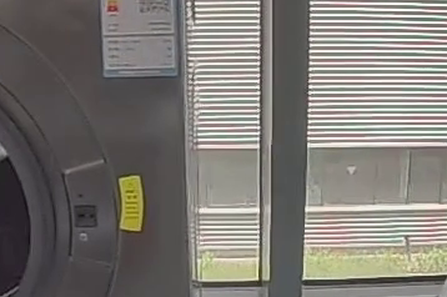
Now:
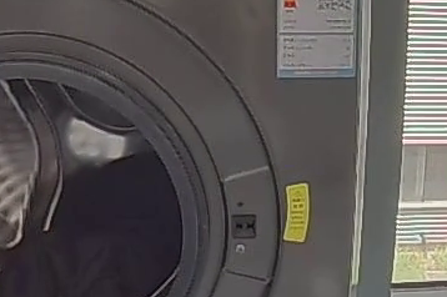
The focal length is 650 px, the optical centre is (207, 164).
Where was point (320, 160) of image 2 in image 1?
[151, 154]
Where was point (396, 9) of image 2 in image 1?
[298, 10]
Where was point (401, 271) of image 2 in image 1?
[322, 267]
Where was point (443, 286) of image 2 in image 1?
[364, 283]
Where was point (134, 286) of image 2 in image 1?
[8, 273]
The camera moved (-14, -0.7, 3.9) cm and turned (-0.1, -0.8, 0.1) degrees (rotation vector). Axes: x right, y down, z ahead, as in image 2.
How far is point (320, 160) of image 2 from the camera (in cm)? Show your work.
In image 1: (151, 154)
Lens distortion: small
With the camera's turn undone = (151, 154) rotated by (0.1, 0.8, -0.1) degrees = (160, 153)
Shift in x = 160 - 320 = -160 px
Pixels from centre = 160 - 207 = -47 px
Depth = (focal length × move right - pixels from centre × move ahead) / shift = (650 × (-14) - (-47) × 3.9) / (-160) = (-9100 - (-183.3)) / (-160) = -8916.7 / (-160) = 55.7 cm
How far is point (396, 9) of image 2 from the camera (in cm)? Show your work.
In image 1: (298, 10)
Lens distortion: too large to triangulate
Depth ≈ 101.0 cm
